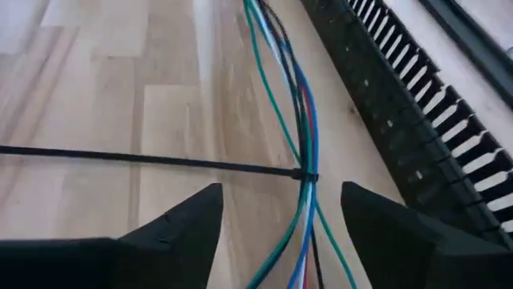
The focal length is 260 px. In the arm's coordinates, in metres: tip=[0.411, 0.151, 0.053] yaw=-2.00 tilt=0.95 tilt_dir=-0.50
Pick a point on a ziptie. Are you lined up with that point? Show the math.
Ziptie: pixel (145, 159)
Spot straight below the gripper: (265, 230)
Offset right in the picture ≈ -0.080 m
Offset up in the picture ≈ 0.042 m
Picture right, in the arm's axes = (cos(yaw), sin(yaw)) = (cos(-2.00), sin(-2.00)) = (-0.416, -0.909)
Picture up, in the arm's axes = (-sin(yaw), cos(yaw)) = (0.909, -0.416)
Move = offset right × picture right + offset up × picture up = -0.080 × (-0.416, -0.909) + 0.042 × (0.909, -0.416) = (0.071, 0.055) m
Goal = tip + move = (0.411, 0.151) + (0.071, 0.055) = (0.482, 0.206) m
Length of the move = √(0.071² + 0.055²) = 0.090 m
Lined up (within 0.02 m)? 0.090 ≥ 0.02, so no
